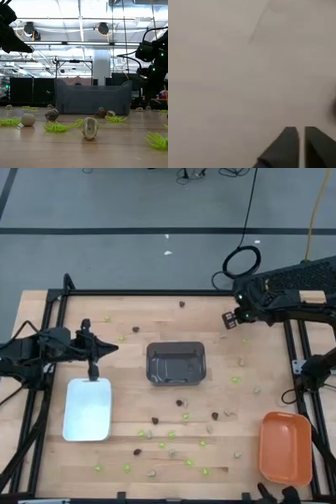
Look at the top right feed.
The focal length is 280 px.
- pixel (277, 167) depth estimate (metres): 0.07
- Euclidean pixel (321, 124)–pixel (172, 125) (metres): 0.08
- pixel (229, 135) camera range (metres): 0.15
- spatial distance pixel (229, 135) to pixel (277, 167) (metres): 0.09
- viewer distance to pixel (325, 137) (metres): 0.09
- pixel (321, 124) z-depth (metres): 0.15
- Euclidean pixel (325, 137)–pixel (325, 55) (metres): 0.07
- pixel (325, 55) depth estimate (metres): 0.16
